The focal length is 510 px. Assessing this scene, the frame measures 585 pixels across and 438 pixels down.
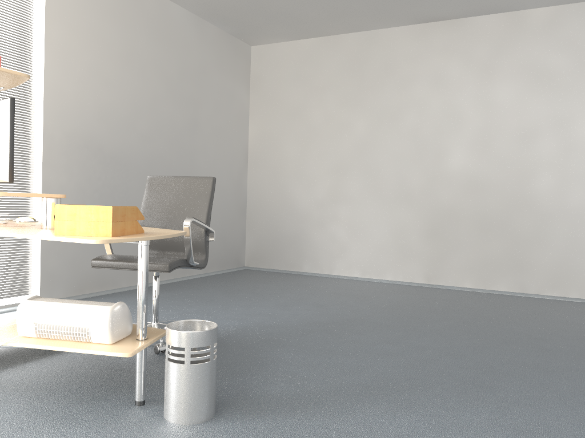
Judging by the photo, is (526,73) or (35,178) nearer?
(35,178)

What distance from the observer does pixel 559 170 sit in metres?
5.15

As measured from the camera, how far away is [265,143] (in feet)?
21.9

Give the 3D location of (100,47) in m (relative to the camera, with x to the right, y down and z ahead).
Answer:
(-1.72, -1.54, 4.53)

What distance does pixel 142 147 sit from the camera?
5047 mm

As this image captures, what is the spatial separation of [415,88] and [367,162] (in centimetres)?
101

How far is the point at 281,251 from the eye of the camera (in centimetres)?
660

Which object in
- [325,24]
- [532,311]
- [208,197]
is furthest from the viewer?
[325,24]

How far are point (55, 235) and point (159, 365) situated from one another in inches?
42.4

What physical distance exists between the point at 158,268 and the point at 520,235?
4032mm

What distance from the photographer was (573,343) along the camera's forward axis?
343 centimetres

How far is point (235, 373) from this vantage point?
2602 mm

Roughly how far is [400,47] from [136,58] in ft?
9.68

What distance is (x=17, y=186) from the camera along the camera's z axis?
3.95 meters

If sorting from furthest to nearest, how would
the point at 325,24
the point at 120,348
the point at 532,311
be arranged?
the point at 325,24 → the point at 532,311 → the point at 120,348

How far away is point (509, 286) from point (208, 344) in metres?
4.28

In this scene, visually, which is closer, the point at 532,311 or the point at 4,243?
the point at 4,243

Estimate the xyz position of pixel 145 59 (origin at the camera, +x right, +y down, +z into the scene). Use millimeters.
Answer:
(-1459, -1595, 5044)

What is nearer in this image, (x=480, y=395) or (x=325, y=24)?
(x=480, y=395)

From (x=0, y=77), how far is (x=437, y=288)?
4.60m

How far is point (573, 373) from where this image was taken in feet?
9.10

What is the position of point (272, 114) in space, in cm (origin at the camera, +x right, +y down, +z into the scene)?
(-26, -137, 664)

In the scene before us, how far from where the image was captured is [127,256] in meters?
2.91
